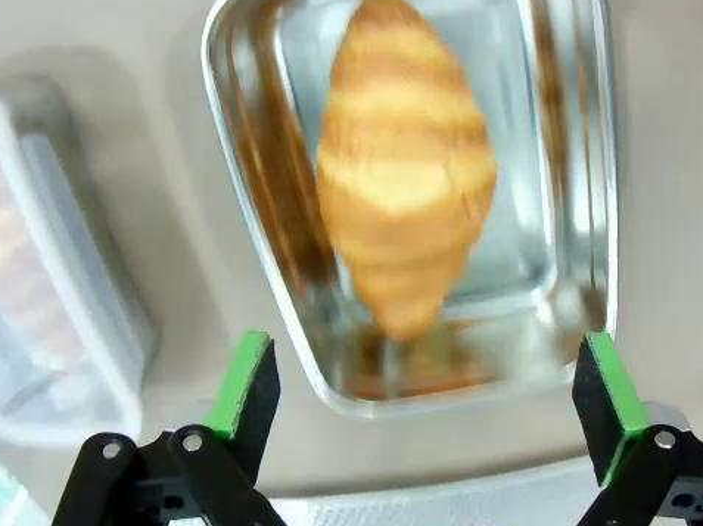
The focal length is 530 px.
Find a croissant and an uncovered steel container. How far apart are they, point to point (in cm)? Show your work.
Croissant: pixel (403, 183), depth: about 18.0 cm
Uncovered steel container: pixel (579, 52), depth: about 17.8 cm
Gap in the image plane: about 7.7 cm
Depth gap = 18.0 - 17.8 = 0.2 cm
Total distance = sqrt(gap in the image plane^2 + depth gap^2) = sqrt(7.7^2 + 0.2^2) = 7.7 cm
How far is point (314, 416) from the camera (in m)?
0.290
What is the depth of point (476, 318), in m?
0.253
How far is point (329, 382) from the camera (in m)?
0.210
